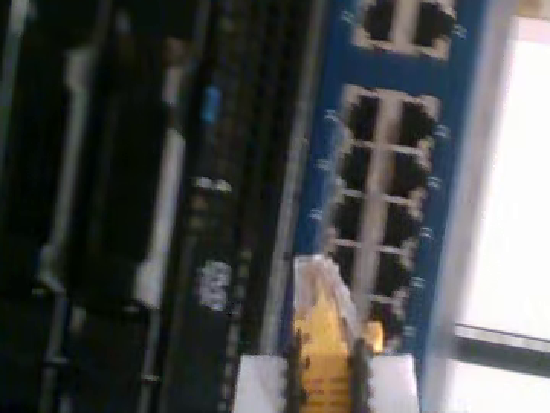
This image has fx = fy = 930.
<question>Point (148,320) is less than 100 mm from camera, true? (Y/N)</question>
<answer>N</answer>
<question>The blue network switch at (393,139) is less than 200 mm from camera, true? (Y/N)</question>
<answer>N</answer>
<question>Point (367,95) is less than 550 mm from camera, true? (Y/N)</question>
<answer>Y</answer>
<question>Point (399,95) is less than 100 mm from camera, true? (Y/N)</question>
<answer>N</answer>
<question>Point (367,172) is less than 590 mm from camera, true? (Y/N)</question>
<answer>Y</answer>
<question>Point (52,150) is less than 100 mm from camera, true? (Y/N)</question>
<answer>N</answer>
